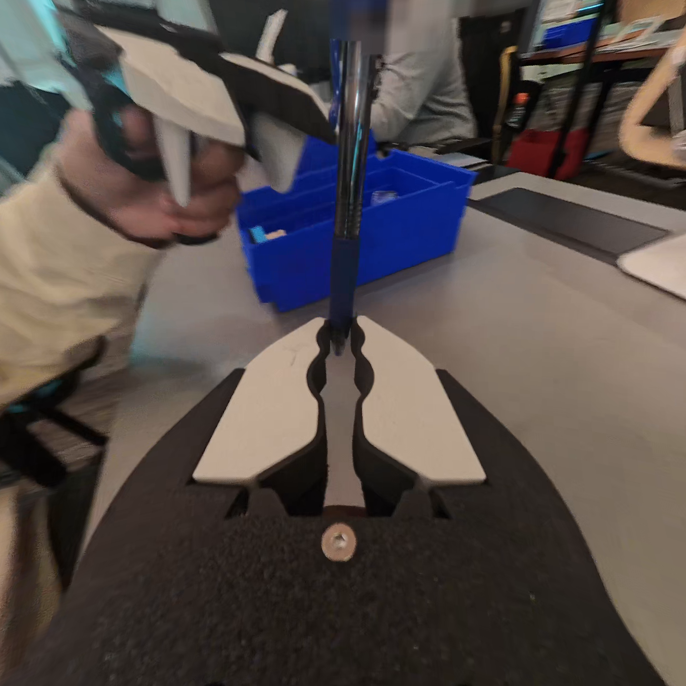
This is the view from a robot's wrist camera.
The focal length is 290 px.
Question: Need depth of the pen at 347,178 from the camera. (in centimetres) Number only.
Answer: 10.1

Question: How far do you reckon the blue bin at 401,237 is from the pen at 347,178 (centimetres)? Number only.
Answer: 28.6

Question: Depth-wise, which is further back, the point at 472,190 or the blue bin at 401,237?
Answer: point at 472,190

